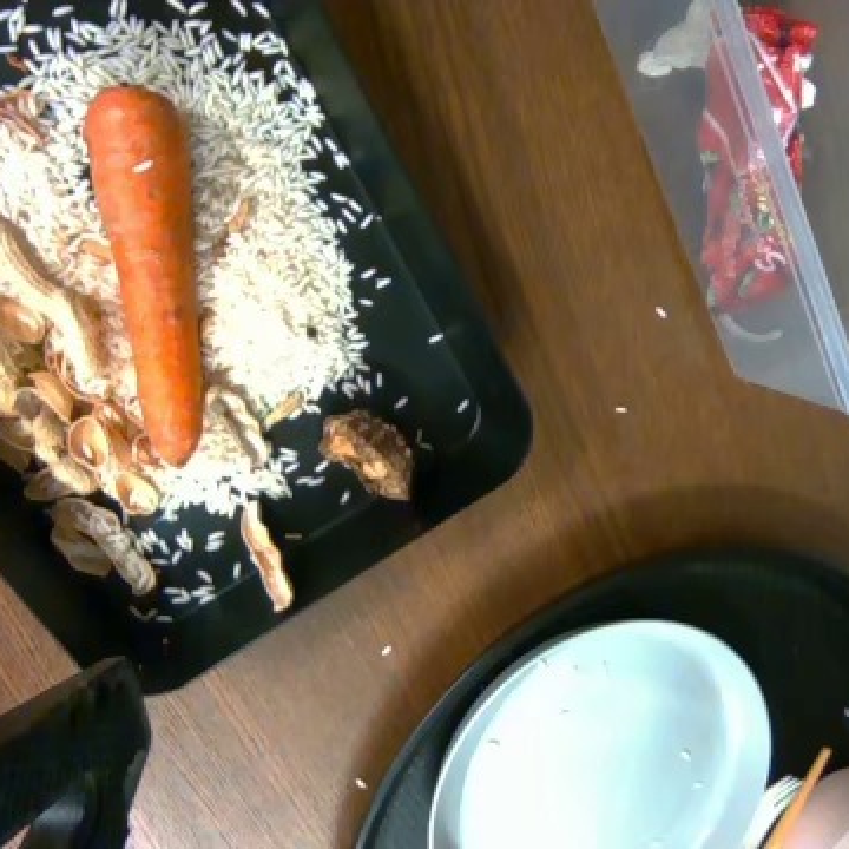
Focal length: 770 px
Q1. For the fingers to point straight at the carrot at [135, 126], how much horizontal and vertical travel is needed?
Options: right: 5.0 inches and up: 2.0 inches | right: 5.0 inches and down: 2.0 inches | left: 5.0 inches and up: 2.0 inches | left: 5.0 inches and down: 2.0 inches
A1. left: 5.0 inches and up: 2.0 inches

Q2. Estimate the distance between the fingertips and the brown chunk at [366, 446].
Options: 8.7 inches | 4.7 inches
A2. 8.7 inches

